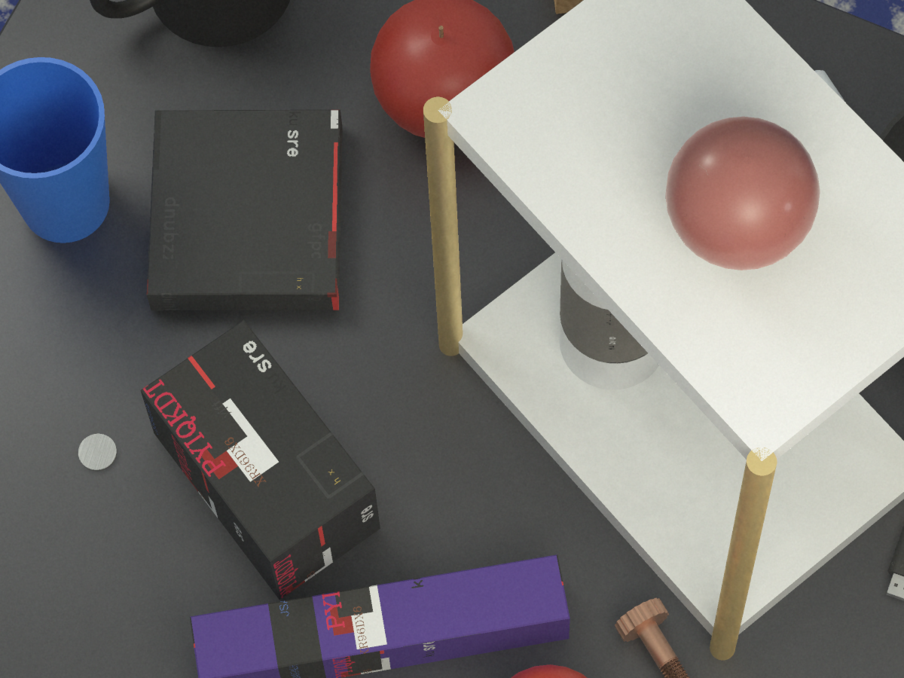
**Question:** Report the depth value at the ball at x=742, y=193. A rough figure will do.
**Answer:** 1.4 meters from the camera.

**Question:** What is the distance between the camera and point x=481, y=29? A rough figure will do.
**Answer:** Its depth is about 1.8 meters.

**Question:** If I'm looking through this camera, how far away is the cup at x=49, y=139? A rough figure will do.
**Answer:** 1.8 meters, roughly.

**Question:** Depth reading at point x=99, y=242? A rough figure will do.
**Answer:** Approximately 1.8 meters.

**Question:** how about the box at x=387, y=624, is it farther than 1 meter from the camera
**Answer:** yes

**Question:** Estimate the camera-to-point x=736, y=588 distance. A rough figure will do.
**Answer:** 1.6 meters, roughly.

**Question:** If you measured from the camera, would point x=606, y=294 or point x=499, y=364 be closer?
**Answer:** Point x=606, y=294, I think.

